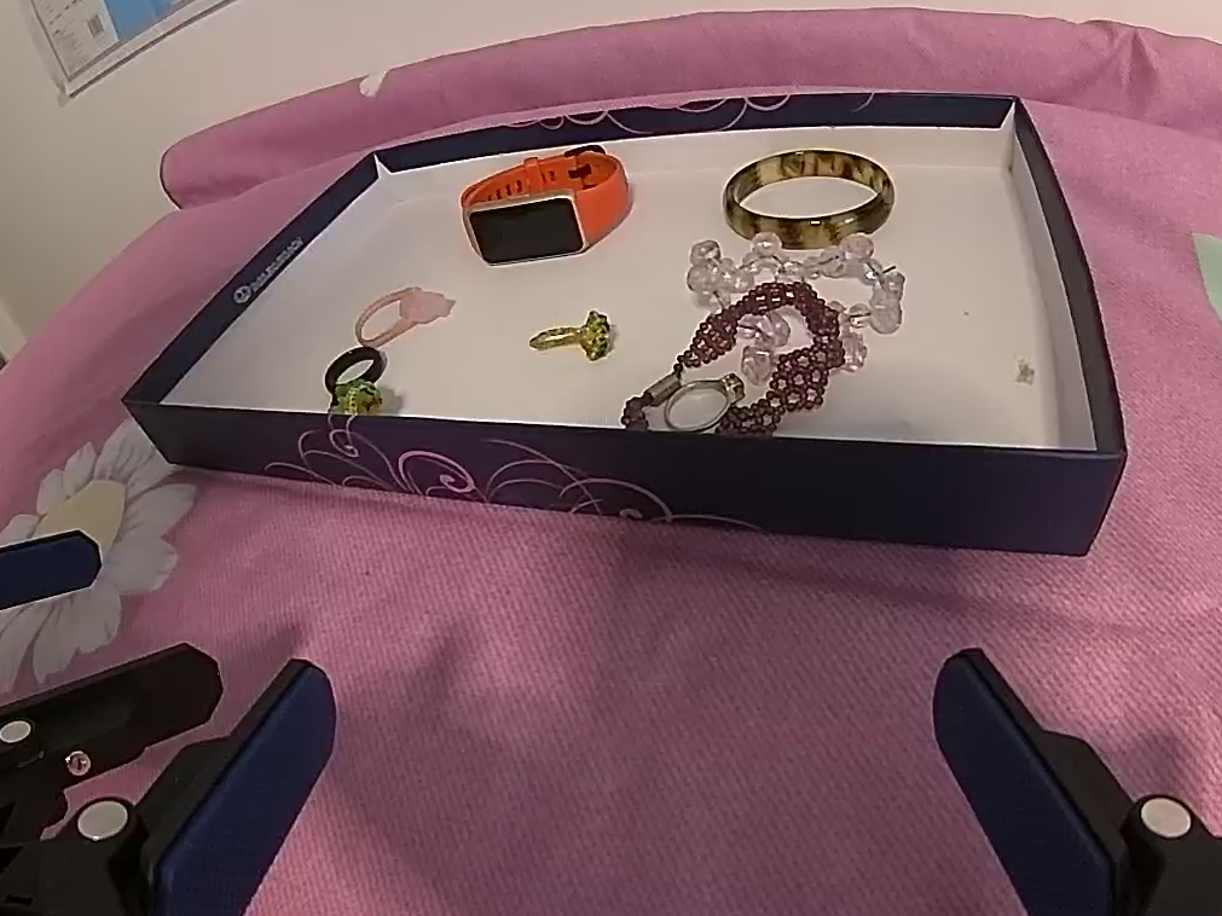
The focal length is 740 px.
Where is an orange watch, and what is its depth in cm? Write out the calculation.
Location: (562, 203)
Opposite edges: (466, 223), (628, 189)
Apparent span = √((628 − 466)² + (223 − 189)²) = 166 px
True span ≈ 6.1 cm
Depth = focal length × true span ÷ apparent span = 740 × 6.1 ÷ 166 = 27.2 cm
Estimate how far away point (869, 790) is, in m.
0.12
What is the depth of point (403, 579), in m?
0.18
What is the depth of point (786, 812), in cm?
11.8
